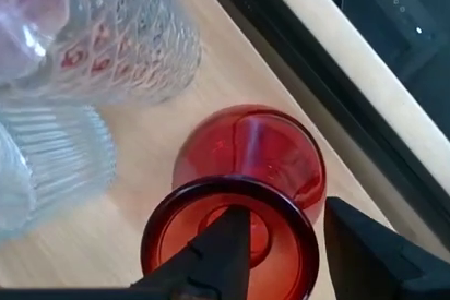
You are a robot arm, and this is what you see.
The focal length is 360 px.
Straight-line distance, gripper fingertips to the red vase @ (x=249, y=164)? Reply in plain English. Approximately 2.0 cm.
